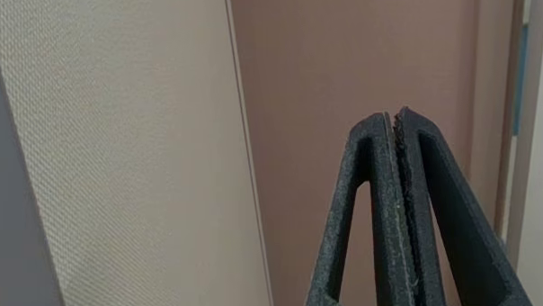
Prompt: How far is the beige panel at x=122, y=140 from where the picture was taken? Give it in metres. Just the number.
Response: 0.22

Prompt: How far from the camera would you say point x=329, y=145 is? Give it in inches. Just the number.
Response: 25

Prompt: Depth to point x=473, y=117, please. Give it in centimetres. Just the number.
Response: 60

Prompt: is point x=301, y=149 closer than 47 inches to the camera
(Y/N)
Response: Y

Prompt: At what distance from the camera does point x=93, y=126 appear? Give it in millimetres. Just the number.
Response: 190

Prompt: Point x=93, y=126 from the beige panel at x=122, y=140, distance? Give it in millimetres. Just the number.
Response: 26

